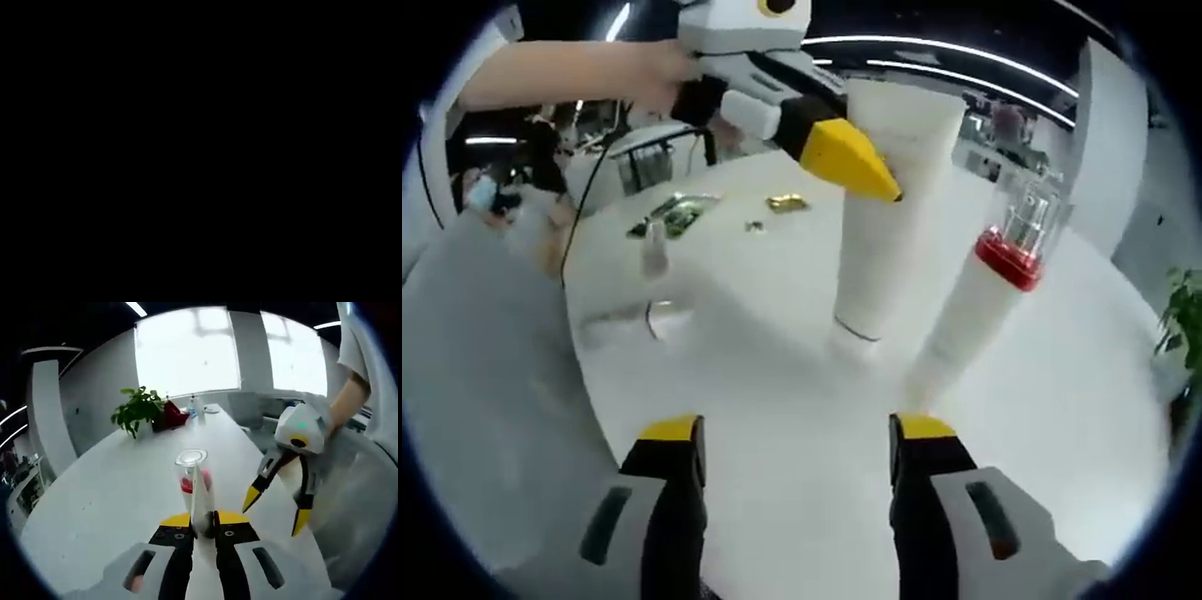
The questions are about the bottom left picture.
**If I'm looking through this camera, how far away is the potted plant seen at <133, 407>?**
around 69 centimeters

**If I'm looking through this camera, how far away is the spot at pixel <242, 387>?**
around 210 centimeters

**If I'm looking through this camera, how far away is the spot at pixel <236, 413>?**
around 152 centimeters

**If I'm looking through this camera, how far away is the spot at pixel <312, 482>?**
around 14 centimeters

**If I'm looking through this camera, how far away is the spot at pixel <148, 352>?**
around 173 centimeters

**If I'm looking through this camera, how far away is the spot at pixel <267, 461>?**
around 20 centimeters

